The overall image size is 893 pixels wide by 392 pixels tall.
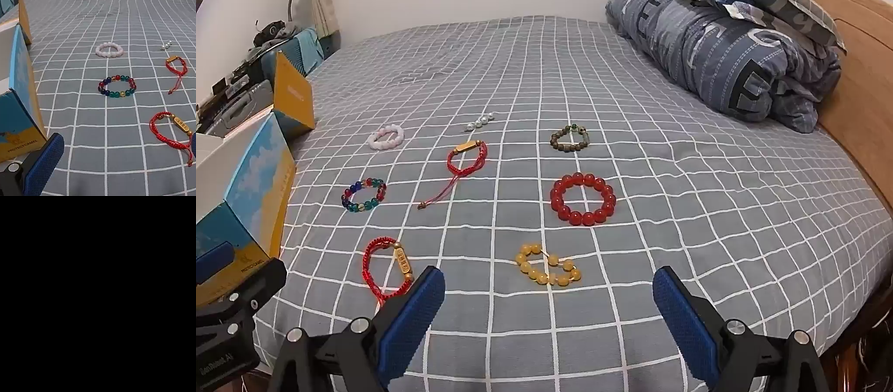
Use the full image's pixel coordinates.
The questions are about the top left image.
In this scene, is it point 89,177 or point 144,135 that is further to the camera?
point 144,135

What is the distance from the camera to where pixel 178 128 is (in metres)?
0.212

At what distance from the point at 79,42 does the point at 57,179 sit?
376 millimetres

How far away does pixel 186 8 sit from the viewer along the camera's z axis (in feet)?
2.332

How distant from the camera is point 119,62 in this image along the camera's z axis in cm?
34.4

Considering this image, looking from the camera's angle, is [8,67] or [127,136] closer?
[127,136]

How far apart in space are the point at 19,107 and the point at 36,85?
0.175m

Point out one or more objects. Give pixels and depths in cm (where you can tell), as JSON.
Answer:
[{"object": "bed", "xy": [128, 195], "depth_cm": 16.0}, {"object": "pale pink bead bracelet", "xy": [109, 50]}, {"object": "red cord bracelet", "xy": [170, 131]}, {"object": "multicolour bead bracelet", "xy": [117, 86]}]

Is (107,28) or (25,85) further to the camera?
(107,28)

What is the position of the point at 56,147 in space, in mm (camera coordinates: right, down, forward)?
(-30, 34, 104)

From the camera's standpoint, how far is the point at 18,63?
204 mm

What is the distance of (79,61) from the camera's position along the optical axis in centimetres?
36.9

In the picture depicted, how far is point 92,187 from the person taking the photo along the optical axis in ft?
0.569

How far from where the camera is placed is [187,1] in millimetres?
770

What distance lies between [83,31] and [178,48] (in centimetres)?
31.6

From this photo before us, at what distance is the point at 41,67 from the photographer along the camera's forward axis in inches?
14.53

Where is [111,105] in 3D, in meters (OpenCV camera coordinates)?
(0.023, 0.013, 0.264)

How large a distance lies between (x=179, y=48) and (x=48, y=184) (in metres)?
0.430
